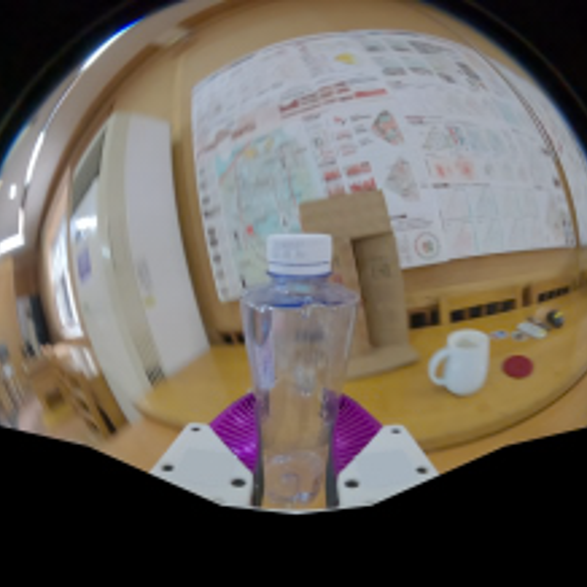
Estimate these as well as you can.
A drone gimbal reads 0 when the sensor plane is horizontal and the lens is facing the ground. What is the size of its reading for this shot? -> 81 degrees
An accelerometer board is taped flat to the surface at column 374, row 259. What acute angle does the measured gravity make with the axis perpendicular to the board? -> 89 degrees
